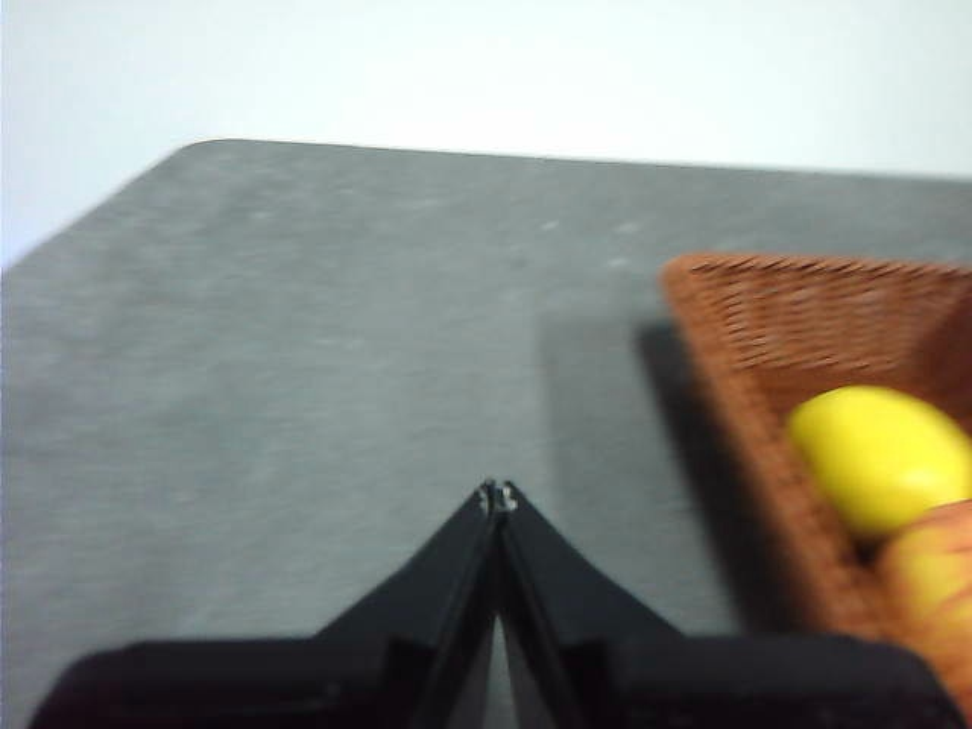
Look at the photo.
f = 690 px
If the lemon at x=880, y=457 stays put, does the basket at x=805, y=325 need a nudge closer to the camera or farther from the camera to meet it?
closer

Are the gripper's fingertips right or left of the lemon at x=880, y=457 from this viewpoint?
left

To be at the basket at x=805, y=325, must the red-orange fruit at x=934, y=570 go farther from the camera or closer to it?
farther

Looking at the photo, should the gripper move up or down to increase its distance from the red-orange fruit at x=934, y=570?
up

To head to the basket at x=805, y=325, should the lemon at x=880, y=457 move down or up in the image?
up

In the image, does the basket at x=805, y=325 appear to the left of the gripper? True or false?
false

